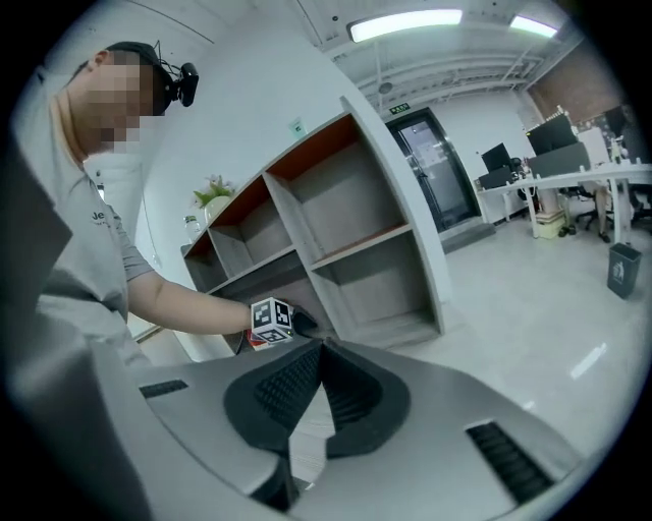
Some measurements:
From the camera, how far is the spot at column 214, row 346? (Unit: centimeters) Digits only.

98.3

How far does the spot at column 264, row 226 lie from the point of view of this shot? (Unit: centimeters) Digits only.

53.6

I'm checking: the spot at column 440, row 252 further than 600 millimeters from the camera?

No.

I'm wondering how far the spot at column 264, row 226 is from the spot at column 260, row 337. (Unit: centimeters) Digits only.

38.2

